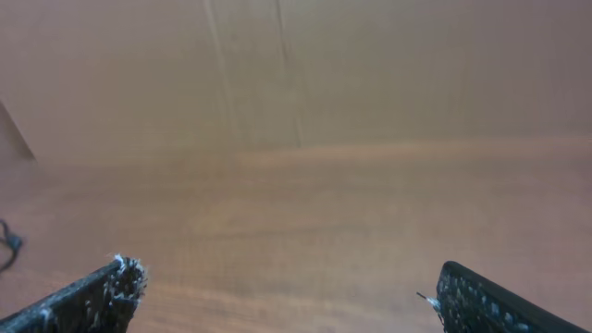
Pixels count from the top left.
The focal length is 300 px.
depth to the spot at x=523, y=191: 39.1 centimetres
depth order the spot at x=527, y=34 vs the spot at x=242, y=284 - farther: the spot at x=527, y=34
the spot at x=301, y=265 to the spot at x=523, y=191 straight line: 30.8 centimetres
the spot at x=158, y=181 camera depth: 60.0 centimetres
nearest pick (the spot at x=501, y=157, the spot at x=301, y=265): the spot at x=301, y=265
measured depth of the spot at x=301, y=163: 56.8 centimetres
